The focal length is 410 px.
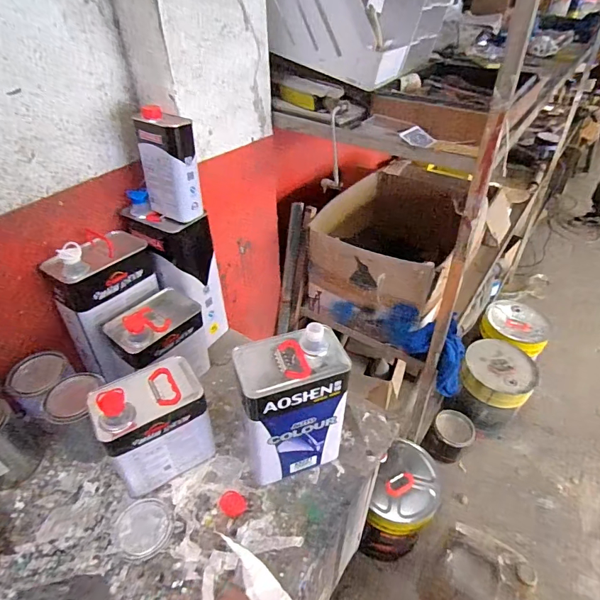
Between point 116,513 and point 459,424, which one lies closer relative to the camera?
point 116,513

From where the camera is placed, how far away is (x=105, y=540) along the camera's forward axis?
2.143 ft

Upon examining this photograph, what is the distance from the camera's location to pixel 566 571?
134.2cm

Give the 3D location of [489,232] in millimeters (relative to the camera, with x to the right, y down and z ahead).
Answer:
(609, -217, 1309)

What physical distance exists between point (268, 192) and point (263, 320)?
0.413m

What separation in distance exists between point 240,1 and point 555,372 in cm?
207.4

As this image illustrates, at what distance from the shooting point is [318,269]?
115.9cm

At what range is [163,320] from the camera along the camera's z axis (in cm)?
80.7

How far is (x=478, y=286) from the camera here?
4.578 feet

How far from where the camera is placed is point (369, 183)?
1.376 meters

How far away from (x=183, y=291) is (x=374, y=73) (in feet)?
1.996

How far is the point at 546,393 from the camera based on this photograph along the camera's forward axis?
1935mm

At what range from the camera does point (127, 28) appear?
2.286ft

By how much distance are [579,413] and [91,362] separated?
2.009 meters

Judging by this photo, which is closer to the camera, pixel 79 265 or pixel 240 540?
pixel 240 540

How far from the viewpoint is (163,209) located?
81.2cm

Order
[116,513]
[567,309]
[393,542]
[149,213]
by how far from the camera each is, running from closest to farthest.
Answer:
[116,513], [149,213], [393,542], [567,309]

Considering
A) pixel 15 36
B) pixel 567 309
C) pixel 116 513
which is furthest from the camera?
pixel 567 309

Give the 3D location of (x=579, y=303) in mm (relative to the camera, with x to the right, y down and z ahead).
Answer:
(1594, 18, 2324)

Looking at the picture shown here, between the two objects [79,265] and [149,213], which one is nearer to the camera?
[79,265]

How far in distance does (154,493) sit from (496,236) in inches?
49.47

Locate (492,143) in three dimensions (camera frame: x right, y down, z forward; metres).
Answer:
(0.335, -0.272, 0.710)

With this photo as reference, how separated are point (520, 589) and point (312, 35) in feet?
4.565
